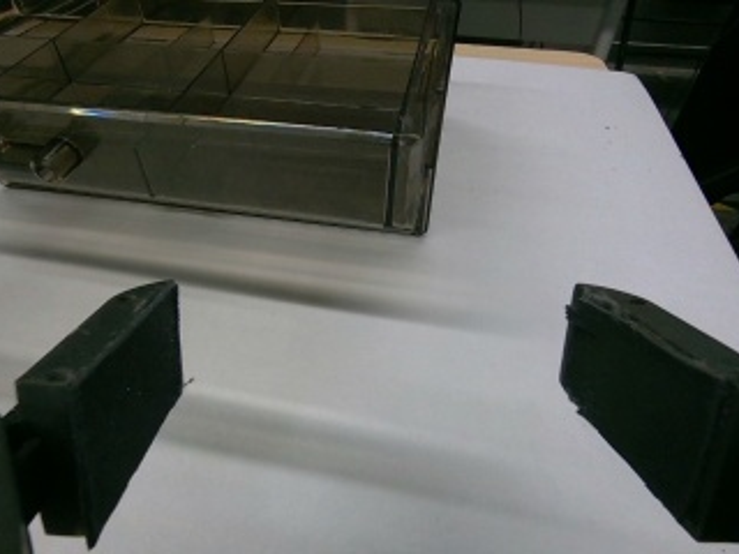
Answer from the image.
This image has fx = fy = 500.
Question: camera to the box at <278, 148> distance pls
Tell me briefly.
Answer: 13.1 centimeters from the camera.

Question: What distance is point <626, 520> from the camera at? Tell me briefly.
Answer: Roughly 15.3 centimeters.

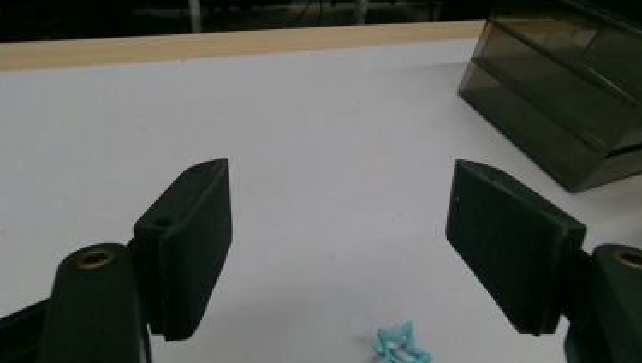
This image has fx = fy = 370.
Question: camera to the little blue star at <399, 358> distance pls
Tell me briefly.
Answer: 16.4 centimeters from the camera.

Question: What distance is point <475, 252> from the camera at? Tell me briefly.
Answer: Roughly 9.7 centimeters.

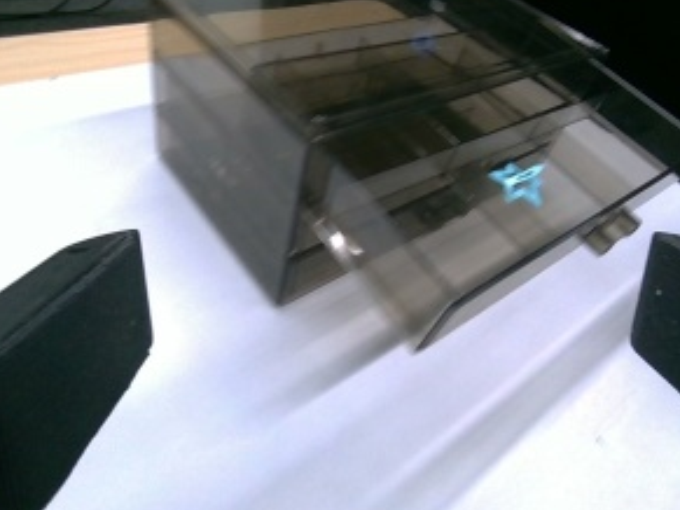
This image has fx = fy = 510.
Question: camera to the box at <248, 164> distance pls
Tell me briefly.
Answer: 22.4 centimeters from the camera.

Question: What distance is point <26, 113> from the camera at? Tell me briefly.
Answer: Roughly 31.8 centimeters.

